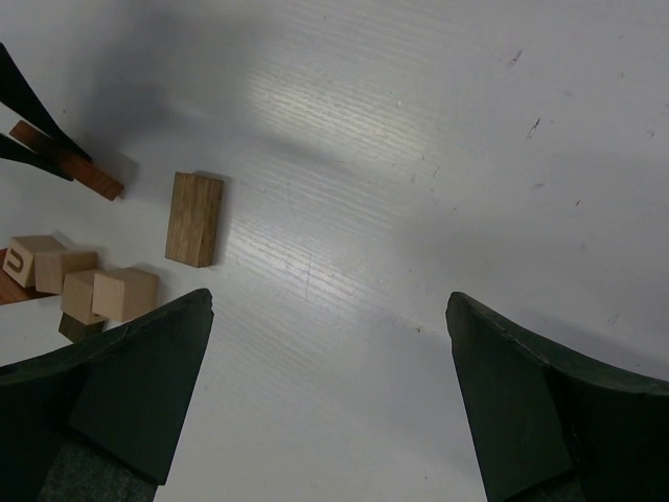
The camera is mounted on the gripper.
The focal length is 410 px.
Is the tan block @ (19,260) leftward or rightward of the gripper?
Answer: Left.
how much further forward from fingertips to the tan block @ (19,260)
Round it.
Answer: Around 0.11 m.
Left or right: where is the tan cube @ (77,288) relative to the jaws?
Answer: Left.
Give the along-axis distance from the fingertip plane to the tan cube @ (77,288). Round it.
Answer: Around 0.08 m.
